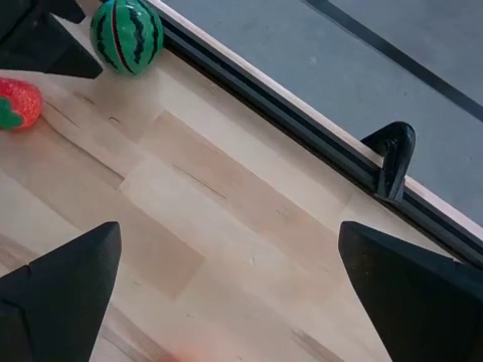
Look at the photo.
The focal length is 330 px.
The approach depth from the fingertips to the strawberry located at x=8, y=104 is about 6.3 in.
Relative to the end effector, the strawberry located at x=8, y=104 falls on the left.
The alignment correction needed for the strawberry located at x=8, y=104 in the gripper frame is 6.6 in to the left and 0.9 in up.
